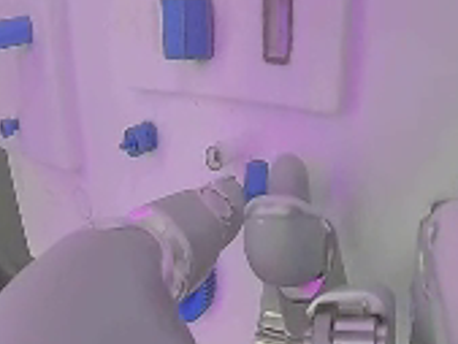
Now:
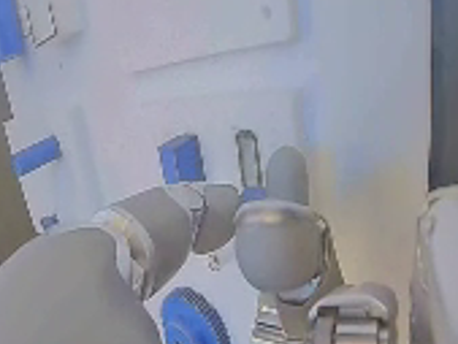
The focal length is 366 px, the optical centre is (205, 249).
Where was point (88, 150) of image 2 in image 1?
[65, 27]
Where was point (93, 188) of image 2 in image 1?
[66, 74]
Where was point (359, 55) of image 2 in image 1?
out of view
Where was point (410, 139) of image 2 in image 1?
out of view
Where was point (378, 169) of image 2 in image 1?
[443, 43]
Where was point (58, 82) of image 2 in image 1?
out of view
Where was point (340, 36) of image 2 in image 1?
out of view
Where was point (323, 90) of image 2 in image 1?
out of view
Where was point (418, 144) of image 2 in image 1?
out of view
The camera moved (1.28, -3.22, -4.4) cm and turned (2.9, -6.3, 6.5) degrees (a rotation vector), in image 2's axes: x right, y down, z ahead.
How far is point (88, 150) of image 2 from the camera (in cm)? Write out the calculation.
Match in image 1: (65, 27)
Lens distortion: too large to triangulate
Estimated depth: about 26.4 cm
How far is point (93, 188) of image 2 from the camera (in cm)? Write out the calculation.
Match in image 1: (66, 74)
Lens distortion: too large to triangulate
Estimated depth: about 27.8 cm
